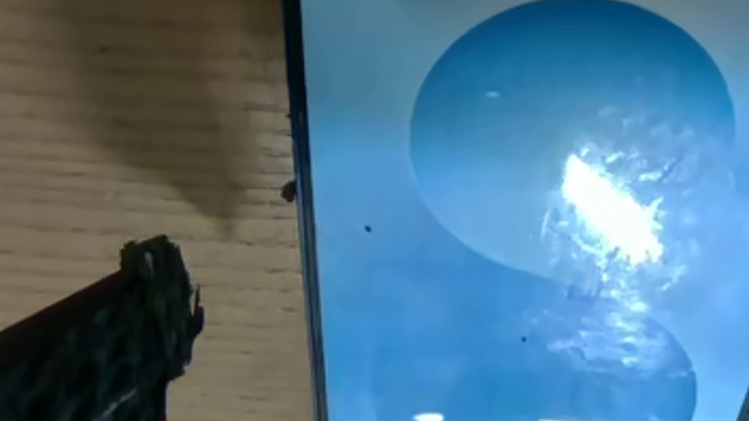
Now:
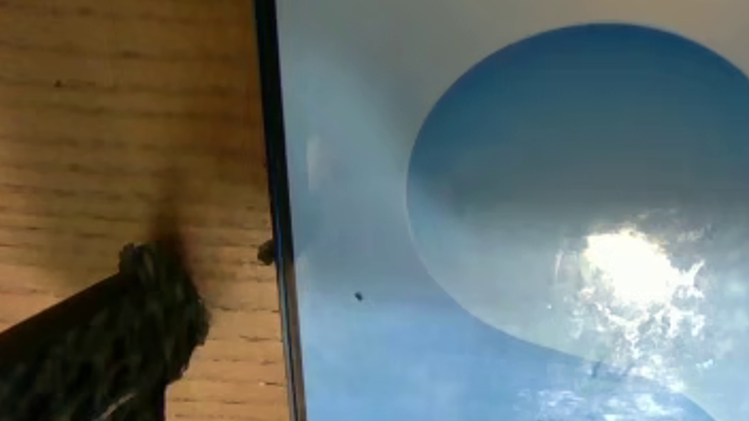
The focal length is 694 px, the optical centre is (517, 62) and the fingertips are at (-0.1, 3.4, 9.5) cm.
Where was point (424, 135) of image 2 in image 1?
[424, 91]
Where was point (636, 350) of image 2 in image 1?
[605, 274]
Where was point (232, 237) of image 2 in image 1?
[254, 180]
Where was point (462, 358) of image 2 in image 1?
[456, 283]
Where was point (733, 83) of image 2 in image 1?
[685, 45]
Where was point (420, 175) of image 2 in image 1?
[420, 123]
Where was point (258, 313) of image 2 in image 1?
[276, 247]
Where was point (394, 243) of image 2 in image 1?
[394, 184]
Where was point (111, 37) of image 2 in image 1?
[148, 8]
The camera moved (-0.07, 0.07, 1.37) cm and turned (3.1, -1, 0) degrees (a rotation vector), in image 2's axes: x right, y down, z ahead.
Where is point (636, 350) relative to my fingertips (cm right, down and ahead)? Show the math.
Same point in image 1: (605, 274)
Lens distortion: small
Corrected for the turn = (605, 274) rotated by (-3.1, 1, 0) degrees = (619, 316)
Parallax in y = 316 − 350 = -34 px
Pixels from centre = 316 − 62 = 254 px
Depth = (focal length × move down − pixels from centre × move ahead) ÷ parallax = (694 × 0.07 − 254 × 1.37) ÷ (-34) = (48.58 − 347.98) ÷ (-34) = -299.4 ÷ (-34) = 8.8 cm
Right of the camera = (x − centre x) × depth ÷ focal length = (636 − 517) × 8.8 ÷ 694 = 1.5 cm
Down from the camera = (y − centre y) × depth ÷ focal length = (350 − 62) × 8.8 ÷ 694 = 3.7 cm
Offset = (right, down, depth) − fingertips = (1.5, 3.7, 8.8) − (-0.1, 3.4, 9.5) = (1.6, 0.3, -0.7) cm
Would the fingertips close on that exact spot? yes
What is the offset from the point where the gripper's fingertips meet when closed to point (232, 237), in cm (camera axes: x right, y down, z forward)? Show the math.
Same point in image 1: (254, 180)
Lens distortion: small
Corrected for the turn = (254, 180) rotated by (-3.1, 1, 0) degrees = (265, 218)
Parallax in x = 265 − 232 = 33 px
Pixels from centre = 265 − 517 = -252 px
Depth = (focal length × move right − pixels from centre × move ahead) ÷ parallax = (694 × (-0.07) − (-252) × 1.37) ÷ 33 = (-48.58 − (-345.24)) ÷ 33 = 296.66 ÷ 33 = 9.0 cm
Right of the camera = (x − centre x) × depth ÷ focal length = (232 − 517) × 9.0 ÷ 694 = -3.7 cm
Down from the camera = (y − centre y) × depth ÷ focal length = (237 − 62) × 9.0 ÷ 694 = 2.3 cm
Offset = (right, down, depth) − fingertips = (-3.7, 2.3, 9.0) − (-0.1, 3.4, 9.5) = (-3.6, -1.1, -0.5) cm
Would the fingertips close on that exact spot? maybe
